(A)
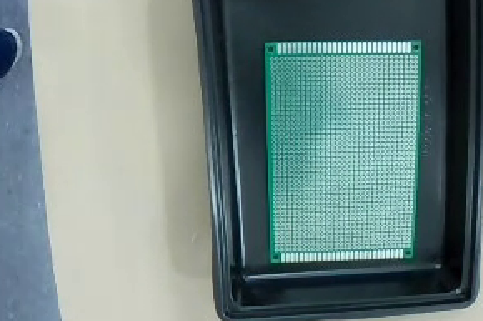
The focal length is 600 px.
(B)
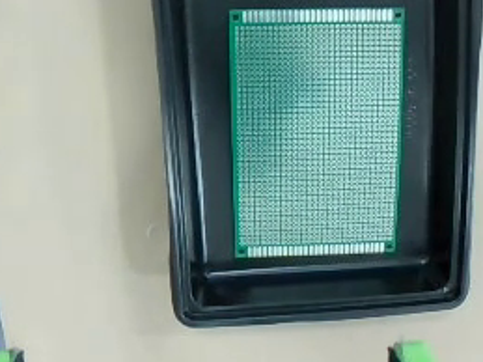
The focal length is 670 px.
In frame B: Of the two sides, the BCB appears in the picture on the right.
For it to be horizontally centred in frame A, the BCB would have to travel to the left.
